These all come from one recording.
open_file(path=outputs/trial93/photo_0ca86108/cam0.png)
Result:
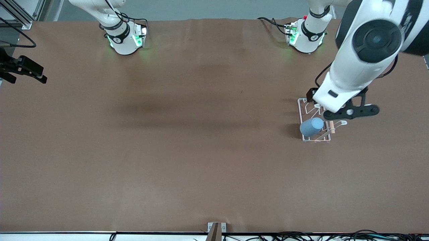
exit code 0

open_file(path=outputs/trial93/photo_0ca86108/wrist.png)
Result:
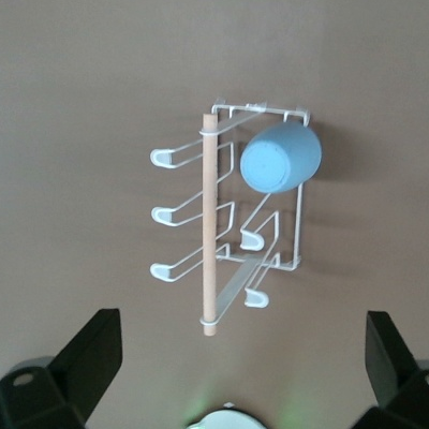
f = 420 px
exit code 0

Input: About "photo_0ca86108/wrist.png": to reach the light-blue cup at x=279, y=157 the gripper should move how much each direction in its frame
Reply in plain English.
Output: Approximately 2.0 cm to the right, 6.0 cm up and 24.8 cm forward.
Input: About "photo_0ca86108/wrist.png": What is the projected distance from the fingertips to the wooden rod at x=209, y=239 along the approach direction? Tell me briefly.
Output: Approximately 27.0 cm.
